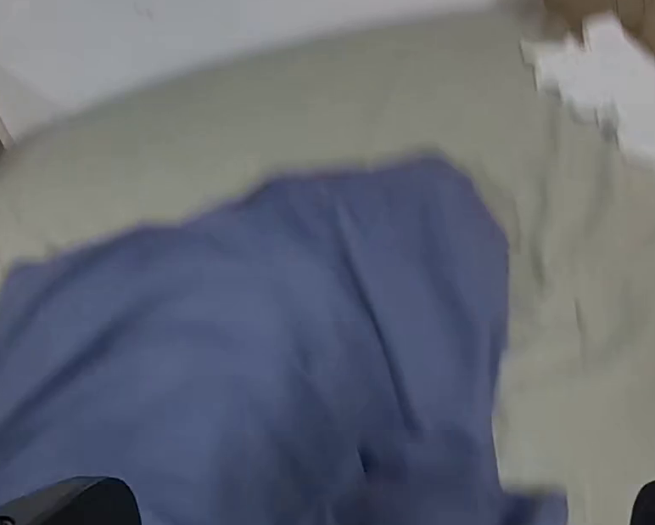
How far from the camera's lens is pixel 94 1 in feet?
3.301

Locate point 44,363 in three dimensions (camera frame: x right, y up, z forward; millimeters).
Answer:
(-292, -100, 438)

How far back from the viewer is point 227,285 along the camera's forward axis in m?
0.433

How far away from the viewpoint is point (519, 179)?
451mm

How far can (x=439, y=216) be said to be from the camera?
391 millimetres

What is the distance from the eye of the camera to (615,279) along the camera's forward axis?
1.096 feet

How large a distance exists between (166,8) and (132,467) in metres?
1.057

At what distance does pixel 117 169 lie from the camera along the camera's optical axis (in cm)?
74.1

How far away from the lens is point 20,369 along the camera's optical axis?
444mm

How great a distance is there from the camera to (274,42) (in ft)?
3.509

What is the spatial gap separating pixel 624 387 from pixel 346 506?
0.196 m

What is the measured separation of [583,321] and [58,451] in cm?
43.5

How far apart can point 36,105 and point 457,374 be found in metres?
1.388

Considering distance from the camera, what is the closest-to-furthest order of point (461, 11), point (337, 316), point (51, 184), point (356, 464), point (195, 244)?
point (356, 464)
point (337, 316)
point (195, 244)
point (51, 184)
point (461, 11)

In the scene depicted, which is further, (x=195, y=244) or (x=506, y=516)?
(x=195, y=244)

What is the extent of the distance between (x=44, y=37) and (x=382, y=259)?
1.205m

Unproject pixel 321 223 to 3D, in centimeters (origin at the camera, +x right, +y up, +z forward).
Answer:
(-0.6, 3.6, 44.5)

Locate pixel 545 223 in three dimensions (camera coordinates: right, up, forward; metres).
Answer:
(0.193, 0.035, 0.398)

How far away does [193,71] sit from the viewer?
1.072 m

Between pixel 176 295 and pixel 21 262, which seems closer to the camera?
pixel 176 295

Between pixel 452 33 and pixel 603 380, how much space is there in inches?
29.71

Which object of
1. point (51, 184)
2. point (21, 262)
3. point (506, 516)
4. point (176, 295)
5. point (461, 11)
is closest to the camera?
point (506, 516)

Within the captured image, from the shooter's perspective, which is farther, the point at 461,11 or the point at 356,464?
the point at 461,11
